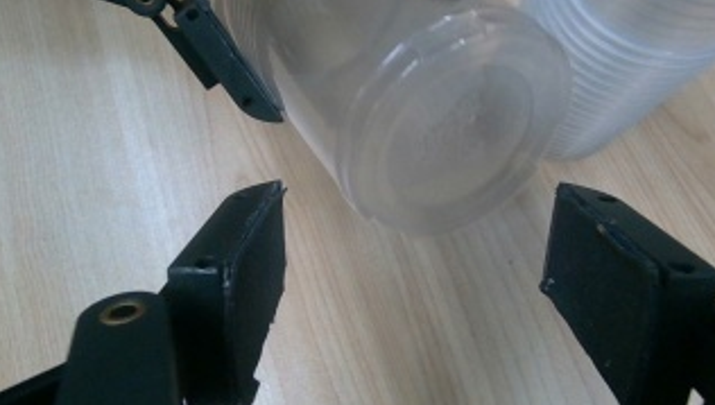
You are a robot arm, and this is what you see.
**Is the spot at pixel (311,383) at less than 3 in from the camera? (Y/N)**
N.

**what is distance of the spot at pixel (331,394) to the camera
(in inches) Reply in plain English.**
From the viewpoint of this photo, the spot at pixel (331,394) is 8.1 in away.

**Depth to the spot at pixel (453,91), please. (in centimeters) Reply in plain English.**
The camera sees the spot at pixel (453,91) at a depth of 9.0 cm.

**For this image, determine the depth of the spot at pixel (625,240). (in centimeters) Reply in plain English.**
The distance from the camera to the spot at pixel (625,240) is 7.7 cm.

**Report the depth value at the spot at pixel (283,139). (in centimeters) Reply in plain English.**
The z-distance from the camera to the spot at pixel (283,139) is 23.6 cm.

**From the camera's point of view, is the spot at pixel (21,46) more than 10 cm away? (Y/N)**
Y.

